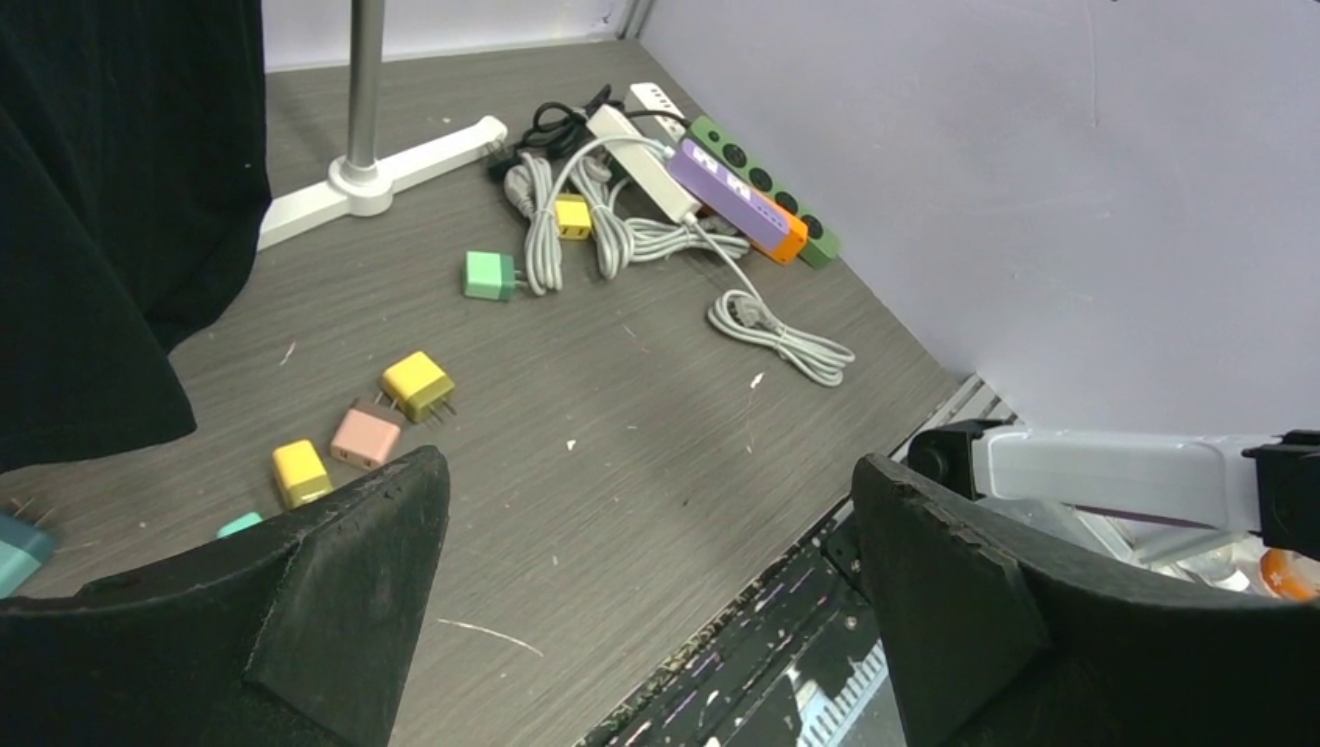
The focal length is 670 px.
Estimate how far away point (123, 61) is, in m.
0.326
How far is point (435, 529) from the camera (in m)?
0.139
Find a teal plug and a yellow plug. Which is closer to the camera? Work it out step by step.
Teal plug: pixel (487, 273), depth ≈ 62.8 cm
Yellow plug: pixel (414, 382), depth ≈ 53.8 cm
Comparison: 53.8 < 62.8
Answer: yellow plug
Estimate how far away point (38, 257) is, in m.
0.229
